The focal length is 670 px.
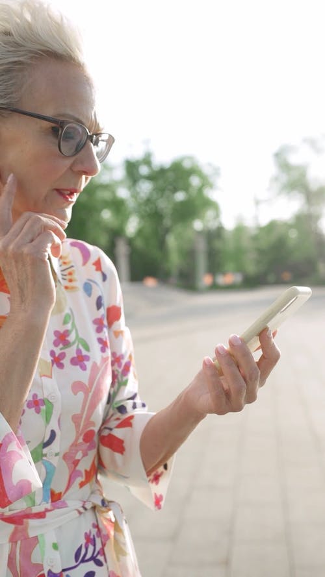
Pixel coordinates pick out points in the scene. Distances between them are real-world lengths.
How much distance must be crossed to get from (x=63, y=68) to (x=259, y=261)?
5859cm

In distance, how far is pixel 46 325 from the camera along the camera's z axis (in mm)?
1237

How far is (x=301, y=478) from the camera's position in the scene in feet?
14.7

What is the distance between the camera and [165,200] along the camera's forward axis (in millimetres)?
49969

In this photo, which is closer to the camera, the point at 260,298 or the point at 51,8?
the point at 51,8

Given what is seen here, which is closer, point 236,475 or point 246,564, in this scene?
point 246,564

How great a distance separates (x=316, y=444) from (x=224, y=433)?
0.83 metres

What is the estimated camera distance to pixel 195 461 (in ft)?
16.2

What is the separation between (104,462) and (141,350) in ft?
33.2

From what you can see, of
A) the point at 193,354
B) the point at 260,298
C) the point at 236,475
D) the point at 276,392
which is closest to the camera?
the point at 236,475

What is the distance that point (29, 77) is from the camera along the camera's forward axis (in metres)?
1.34

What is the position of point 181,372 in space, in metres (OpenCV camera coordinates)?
(0.26, 1.13, 9.00)

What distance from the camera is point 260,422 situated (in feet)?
20.0

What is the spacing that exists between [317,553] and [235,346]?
97.3 inches

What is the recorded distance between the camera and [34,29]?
1344mm

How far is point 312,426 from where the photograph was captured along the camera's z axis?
5902 mm

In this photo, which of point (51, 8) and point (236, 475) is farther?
point (236, 475)

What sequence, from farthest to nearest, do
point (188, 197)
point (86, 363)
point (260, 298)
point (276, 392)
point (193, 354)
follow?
point (188, 197) → point (260, 298) → point (193, 354) → point (276, 392) → point (86, 363)

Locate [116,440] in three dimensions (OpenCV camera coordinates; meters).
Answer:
(-0.11, 0.36, 1.57)

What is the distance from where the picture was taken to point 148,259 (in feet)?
165

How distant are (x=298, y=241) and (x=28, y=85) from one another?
5610 centimetres

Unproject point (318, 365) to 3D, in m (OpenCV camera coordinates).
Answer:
(2.22, 1.10, 9.51)

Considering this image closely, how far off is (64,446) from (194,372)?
7765 mm
